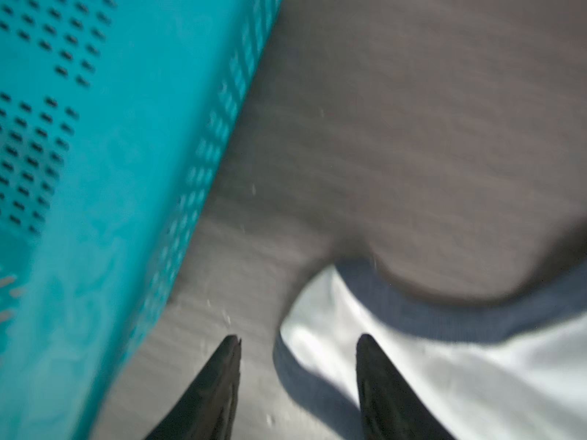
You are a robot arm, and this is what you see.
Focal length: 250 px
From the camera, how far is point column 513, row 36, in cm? roughly 12.0 cm
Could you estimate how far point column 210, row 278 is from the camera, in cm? roughly 14.1 cm
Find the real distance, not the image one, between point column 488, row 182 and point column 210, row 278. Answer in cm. roughly 15.3 cm
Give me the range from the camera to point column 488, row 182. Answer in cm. roughly 12.4 cm
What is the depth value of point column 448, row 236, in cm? roughly 12.8 cm
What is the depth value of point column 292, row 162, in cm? roughly 13.3 cm
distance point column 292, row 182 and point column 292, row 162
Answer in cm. roughly 1.0 cm
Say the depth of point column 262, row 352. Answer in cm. roughly 14.0 cm
